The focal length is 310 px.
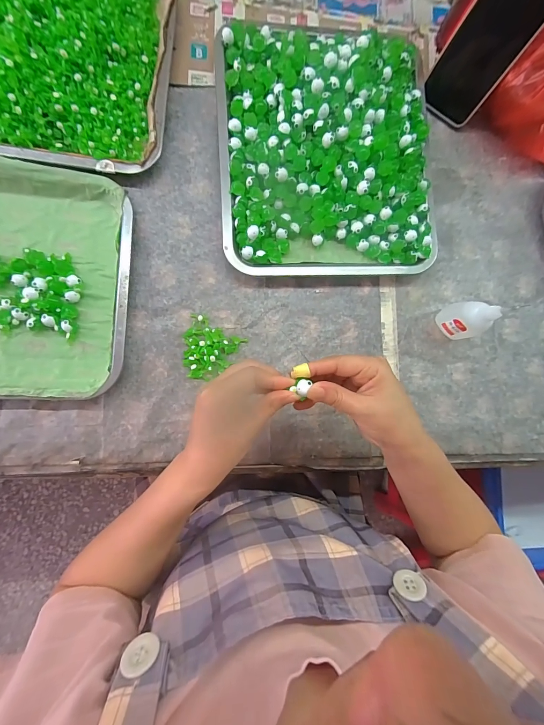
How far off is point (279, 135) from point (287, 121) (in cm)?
1.6

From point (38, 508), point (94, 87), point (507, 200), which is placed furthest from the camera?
point (38, 508)

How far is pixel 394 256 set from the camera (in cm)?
38.4

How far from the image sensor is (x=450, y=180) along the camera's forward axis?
410 mm

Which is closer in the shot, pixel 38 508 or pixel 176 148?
pixel 176 148

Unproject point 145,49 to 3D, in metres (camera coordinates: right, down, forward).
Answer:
(-0.141, -0.348, 0.346)

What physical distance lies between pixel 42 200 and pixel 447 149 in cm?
50.4

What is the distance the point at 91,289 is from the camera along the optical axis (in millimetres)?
350

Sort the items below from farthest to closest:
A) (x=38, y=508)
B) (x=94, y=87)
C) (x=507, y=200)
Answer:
1. (x=38, y=508)
2. (x=507, y=200)
3. (x=94, y=87)

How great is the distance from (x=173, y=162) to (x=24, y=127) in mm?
149

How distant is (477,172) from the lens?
0.42m

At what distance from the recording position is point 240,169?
13.99 inches

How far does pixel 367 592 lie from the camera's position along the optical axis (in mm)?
243

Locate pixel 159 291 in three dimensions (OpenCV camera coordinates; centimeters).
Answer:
(-13.1, -8.2, 36.0)

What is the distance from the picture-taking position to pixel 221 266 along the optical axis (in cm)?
37.3

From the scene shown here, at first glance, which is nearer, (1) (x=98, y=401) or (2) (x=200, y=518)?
(1) (x=98, y=401)

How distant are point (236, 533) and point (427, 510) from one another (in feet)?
0.62

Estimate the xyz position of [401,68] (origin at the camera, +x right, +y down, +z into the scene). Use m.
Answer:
(0.152, -0.346, 0.366)

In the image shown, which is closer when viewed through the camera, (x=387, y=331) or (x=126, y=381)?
(x=126, y=381)

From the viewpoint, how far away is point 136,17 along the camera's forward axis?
0.35 meters

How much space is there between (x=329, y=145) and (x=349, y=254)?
0.12m

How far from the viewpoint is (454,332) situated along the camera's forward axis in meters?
0.38

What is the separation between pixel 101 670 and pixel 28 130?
48.3 centimetres
